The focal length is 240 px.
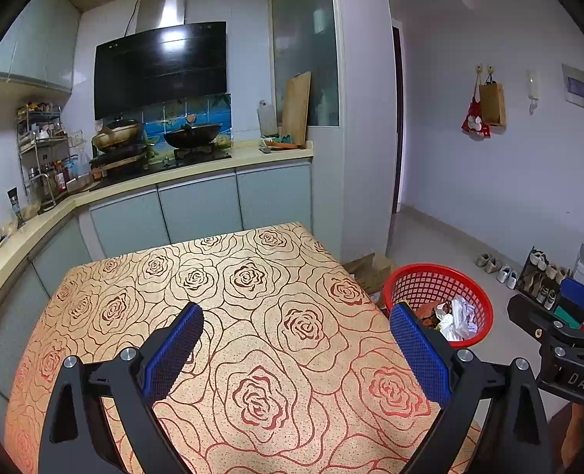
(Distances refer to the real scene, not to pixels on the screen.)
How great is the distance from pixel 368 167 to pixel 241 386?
97.5 centimetres

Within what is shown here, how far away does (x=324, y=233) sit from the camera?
1.223m

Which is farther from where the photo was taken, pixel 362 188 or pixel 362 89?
pixel 362 188

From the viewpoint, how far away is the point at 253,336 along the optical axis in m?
0.289

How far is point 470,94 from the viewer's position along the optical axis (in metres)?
1.247

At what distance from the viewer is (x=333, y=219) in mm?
1117

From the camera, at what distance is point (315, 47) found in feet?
2.798

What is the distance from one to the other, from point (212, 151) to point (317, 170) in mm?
585

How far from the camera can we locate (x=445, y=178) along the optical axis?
1.792 meters

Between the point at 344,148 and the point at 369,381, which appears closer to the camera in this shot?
the point at 369,381

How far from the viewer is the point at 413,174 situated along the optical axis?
215.1 cm

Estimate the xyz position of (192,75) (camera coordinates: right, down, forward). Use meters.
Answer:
(-0.597, -0.964, 1.085)

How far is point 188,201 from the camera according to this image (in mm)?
985

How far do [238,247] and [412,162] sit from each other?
2.229 meters

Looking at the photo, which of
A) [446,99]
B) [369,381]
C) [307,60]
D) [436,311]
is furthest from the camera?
[446,99]

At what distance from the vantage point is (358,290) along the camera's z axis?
35.9 cm

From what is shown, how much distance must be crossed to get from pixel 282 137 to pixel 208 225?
2.066ft

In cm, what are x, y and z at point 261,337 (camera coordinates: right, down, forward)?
(-4.0, 13.0, 28.9)

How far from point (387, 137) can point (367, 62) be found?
357 mm

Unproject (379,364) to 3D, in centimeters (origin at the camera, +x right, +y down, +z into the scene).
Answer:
(10.3, 15.0, 23.7)

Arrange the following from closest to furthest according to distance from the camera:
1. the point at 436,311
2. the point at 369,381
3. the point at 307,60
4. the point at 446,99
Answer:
1. the point at 369,381
2. the point at 436,311
3. the point at 307,60
4. the point at 446,99

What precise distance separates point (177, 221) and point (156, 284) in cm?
68.3

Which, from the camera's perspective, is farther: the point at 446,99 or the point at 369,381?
the point at 446,99
